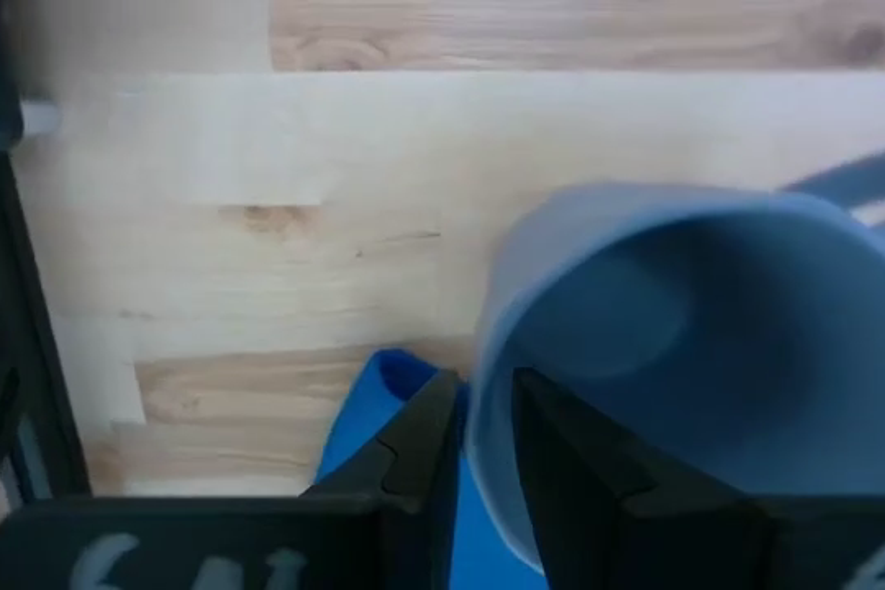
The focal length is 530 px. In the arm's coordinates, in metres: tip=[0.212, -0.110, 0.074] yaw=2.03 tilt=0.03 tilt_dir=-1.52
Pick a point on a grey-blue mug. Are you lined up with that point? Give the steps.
Grey-blue mug: at (708, 361)
Where the gripper would land: (468, 274)
Error right in the picture ≈ 0.070 m
Error up in the picture ≈ -0.016 m
Picture right, in the arm's axes = (cos(yaw), sin(yaw)) = (cos(2.03), sin(2.03)) = (-0.443, 0.896)
Picture up, in the arm's axes = (-sin(yaw), cos(yaw)) = (-0.896, -0.443)
Move = error right · picture right + error up · picture up = 0.070 · (-0.443, 0.896) + (-0.016) · (-0.896, -0.443) = (-0.017, 0.070) m
New position = tip + move = (0.212, -0.110) + (-0.017, 0.070) = (0.195, -0.040) m
Length of the move = √((-0.017)² + 0.070²) = 0.072 m
Lined up (within 0.02 m)? 0.072 ≥ 0.02, so no
